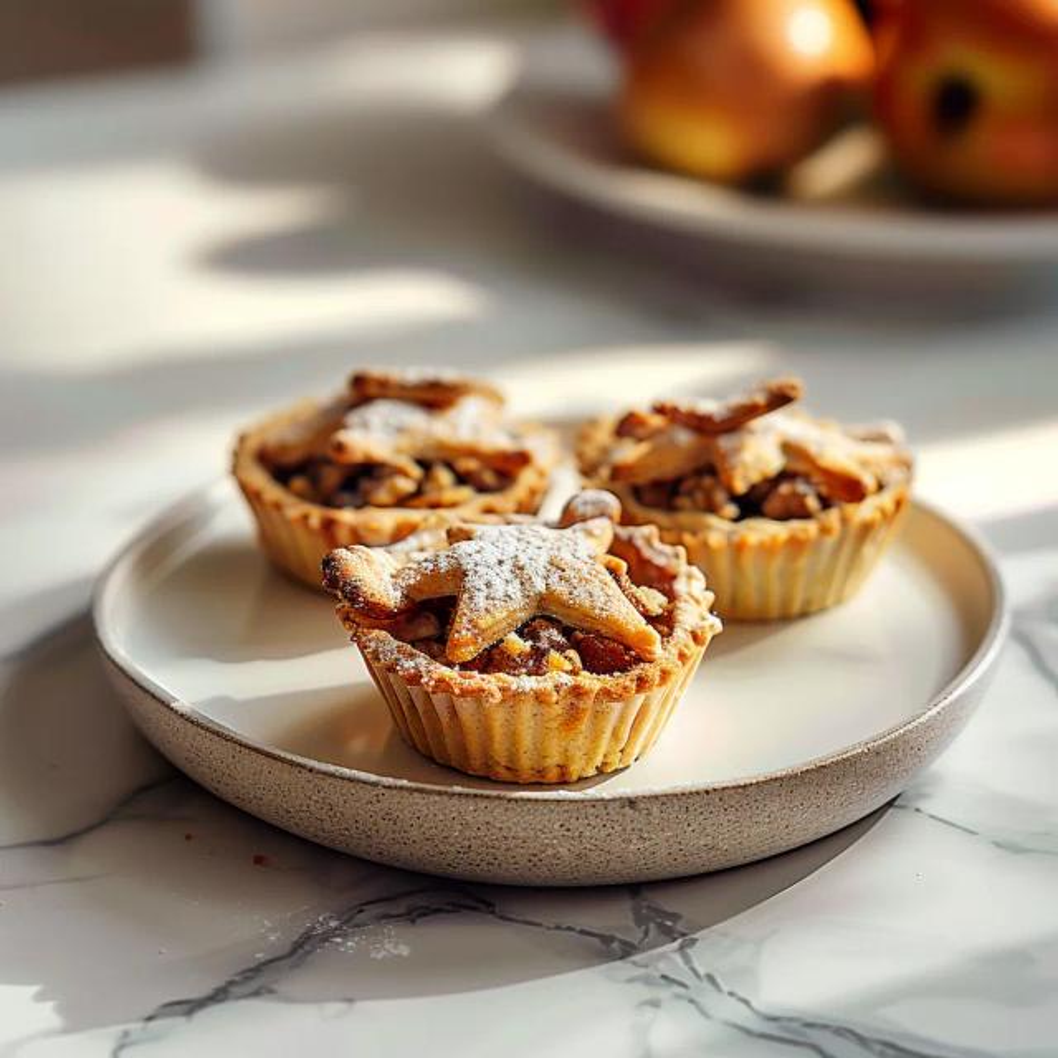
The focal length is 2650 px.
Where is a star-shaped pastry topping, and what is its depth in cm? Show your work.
Pixel: (500, 584)
Edges: (324, 574), (629, 600)
Size in pixels = √((629 - 324)² + (600 - 574)²) = 306 px
True size ≈ 5.9 cm
Depth = focal length · true size / size in pixels = 2650 · 5.9 / 306 = 51.1 cm
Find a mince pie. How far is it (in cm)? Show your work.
Pixel: (529, 642)
Edges: (354, 638), (708, 642)
Size in pixels = √((708 - 354)² + (642 - 638)²) = 354 px
True size ≈ 6.8 cm
Depth = focal length · true size / size in pixels = 2650 · 6.8 / 354 = 50.9 cm
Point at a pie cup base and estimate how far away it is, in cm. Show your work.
Pixel: (533, 728)
Edges: (397, 728), (662, 728)
Size in pixels = 662 - 397 = 265 px
True size ≈ 5.0 cm
Depth = focal length · true size / size in pixels = 2650 · 5.0 / 265 = 50.0 cm
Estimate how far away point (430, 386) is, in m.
0.589
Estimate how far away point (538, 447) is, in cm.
59.6
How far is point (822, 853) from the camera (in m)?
0.505
